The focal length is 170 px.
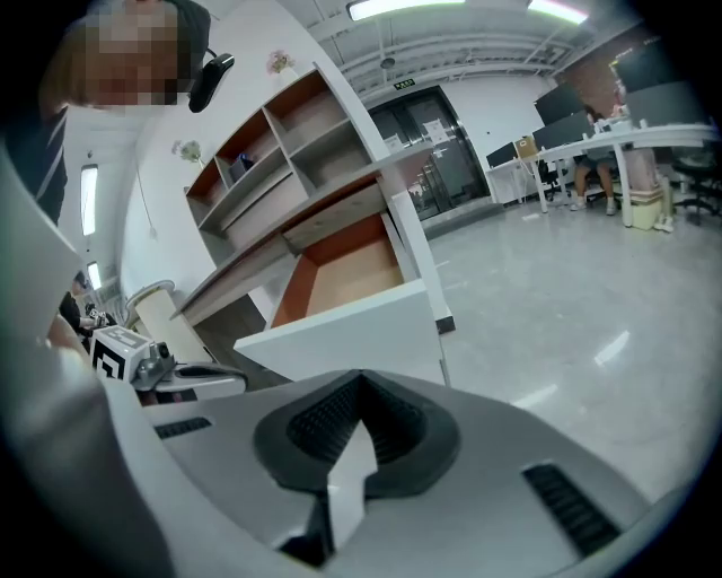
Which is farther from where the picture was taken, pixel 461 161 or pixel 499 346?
pixel 461 161

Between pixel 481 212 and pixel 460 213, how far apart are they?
1.001 ft

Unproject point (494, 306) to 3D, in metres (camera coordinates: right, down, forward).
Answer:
(0.764, 0.106, 0.831)

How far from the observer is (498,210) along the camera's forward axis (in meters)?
1.92

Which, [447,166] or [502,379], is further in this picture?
[447,166]

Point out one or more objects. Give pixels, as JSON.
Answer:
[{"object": "drawer", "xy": [349, 323]}]

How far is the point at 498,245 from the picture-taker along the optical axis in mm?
1298

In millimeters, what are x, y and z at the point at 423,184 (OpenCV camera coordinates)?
(952, -1580, 2292)

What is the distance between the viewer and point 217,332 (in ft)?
2.08

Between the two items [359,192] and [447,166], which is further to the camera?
[447,166]

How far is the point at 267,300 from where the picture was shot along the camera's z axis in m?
0.87

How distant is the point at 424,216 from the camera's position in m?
2.49

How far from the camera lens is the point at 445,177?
2.17 metres

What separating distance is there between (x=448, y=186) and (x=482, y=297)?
2.12m

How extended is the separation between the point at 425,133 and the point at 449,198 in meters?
1.06

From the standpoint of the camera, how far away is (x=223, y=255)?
678 mm

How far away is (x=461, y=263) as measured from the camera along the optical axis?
4.393 ft

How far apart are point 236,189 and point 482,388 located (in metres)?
1.29
